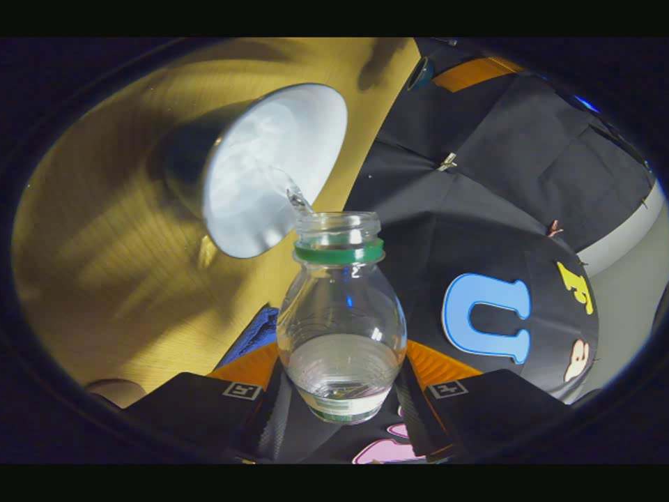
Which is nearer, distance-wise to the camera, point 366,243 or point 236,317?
point 366,243

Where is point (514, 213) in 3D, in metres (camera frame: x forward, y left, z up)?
(0.471, -0.512, 0.126)

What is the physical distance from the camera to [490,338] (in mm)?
386

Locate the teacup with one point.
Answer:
[269,162]

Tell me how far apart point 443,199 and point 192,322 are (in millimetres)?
635

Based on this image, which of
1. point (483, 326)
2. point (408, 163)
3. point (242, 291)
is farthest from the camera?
point (408, 163)

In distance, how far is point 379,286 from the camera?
0.088 metres

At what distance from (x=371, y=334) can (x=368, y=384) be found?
0.099ft

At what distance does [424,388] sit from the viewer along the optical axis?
6.9 cm

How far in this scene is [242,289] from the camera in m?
0.164

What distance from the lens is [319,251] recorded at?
78mm

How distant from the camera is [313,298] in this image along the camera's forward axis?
8.5cm

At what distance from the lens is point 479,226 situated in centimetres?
50.3

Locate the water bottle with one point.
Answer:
[341, 314]

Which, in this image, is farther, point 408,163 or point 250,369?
point 408,163

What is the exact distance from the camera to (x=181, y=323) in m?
0.098

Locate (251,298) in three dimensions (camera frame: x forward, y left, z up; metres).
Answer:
(0.191, 0.078, -0.050)

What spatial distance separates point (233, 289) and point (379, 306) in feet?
0.369

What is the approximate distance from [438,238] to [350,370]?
0.536m
